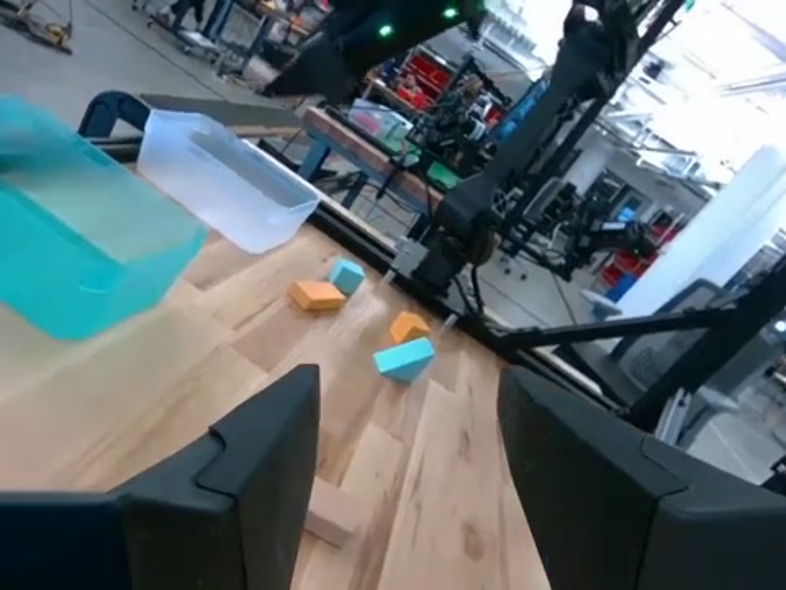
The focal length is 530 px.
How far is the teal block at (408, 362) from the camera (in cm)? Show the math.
Real span ~ 5.6 cm
Opposite edges: (379, 372), (432, 354)
Span in pixels = sqrt((432 - 379)**2 + (372 - 354)**2) = 56 px
Depth = focal length * real span / span in pixels = 530 * 5.6 / 56 = 53.0 cm
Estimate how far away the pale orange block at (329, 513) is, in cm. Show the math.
Real span ~ 3.0 cm
Opposite edges: (317, 536), (342, 492)
Span in pixels = sqrt((342 - 317)**2 + (536 - 492)**2) = 51 px
Depth = focal length * real span / span in pixels = 530 * 3.0 / 51 = 31.2 cm
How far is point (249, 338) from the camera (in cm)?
43.7
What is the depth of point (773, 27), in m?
3.870
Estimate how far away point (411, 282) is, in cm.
74.7
